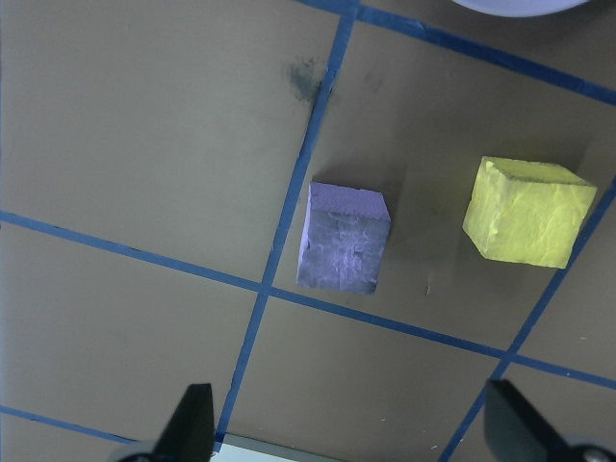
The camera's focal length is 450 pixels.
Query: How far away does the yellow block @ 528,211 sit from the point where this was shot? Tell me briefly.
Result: 11.8 inches or so.
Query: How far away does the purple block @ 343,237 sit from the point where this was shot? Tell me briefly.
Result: 12.3 inches or so.
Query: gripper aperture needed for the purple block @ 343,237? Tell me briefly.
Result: Best guess: 2.3 inches.
